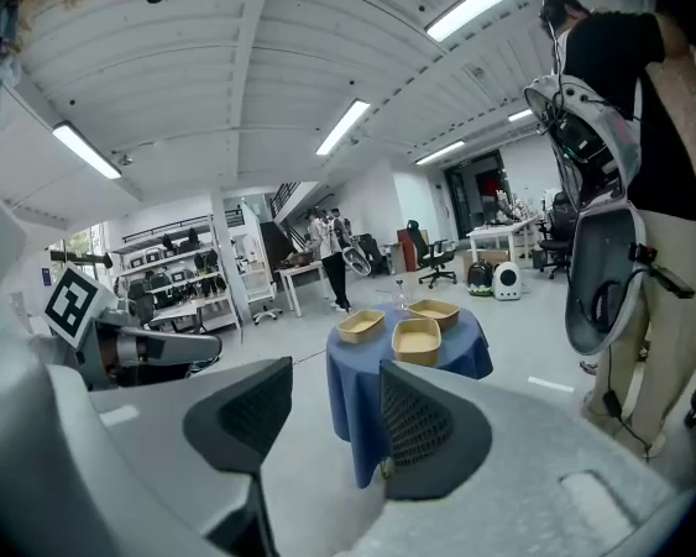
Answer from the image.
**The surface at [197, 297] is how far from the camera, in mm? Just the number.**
2342

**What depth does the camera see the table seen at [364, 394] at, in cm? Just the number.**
43.9

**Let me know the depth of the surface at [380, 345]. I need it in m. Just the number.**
0.525

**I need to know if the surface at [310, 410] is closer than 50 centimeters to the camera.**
no

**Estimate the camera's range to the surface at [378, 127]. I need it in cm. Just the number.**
256.4

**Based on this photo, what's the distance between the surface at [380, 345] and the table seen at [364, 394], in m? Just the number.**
0.144

